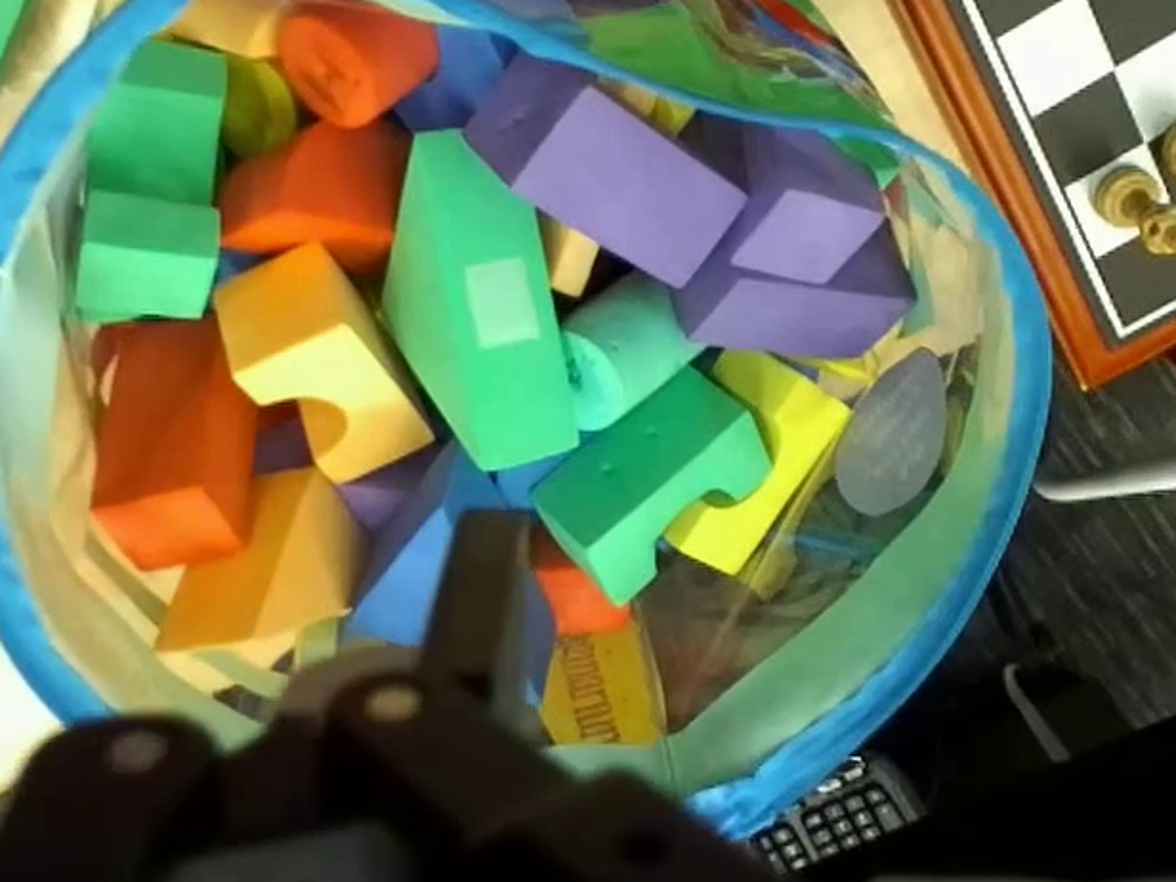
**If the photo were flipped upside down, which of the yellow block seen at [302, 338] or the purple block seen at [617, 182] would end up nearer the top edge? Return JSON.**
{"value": "the yellow block"}

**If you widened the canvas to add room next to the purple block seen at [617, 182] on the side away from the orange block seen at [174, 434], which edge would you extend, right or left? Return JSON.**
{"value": "right"}

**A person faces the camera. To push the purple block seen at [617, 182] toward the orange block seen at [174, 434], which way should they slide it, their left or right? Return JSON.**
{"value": "right"}

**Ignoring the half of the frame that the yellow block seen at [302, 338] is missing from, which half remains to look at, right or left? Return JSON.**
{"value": "left"}

